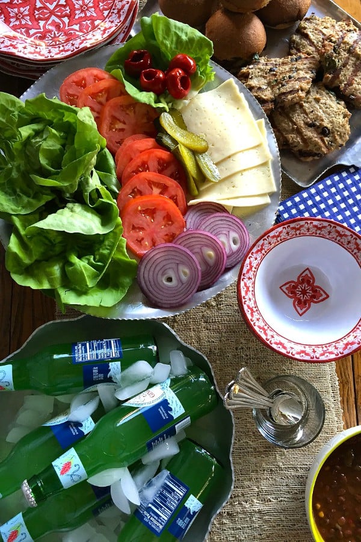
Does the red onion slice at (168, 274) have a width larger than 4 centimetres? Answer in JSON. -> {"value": true}
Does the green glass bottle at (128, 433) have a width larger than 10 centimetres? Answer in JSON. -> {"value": false}
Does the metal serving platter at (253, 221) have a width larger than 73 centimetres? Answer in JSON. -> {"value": false}
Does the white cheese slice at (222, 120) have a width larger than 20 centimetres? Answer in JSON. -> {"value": false}
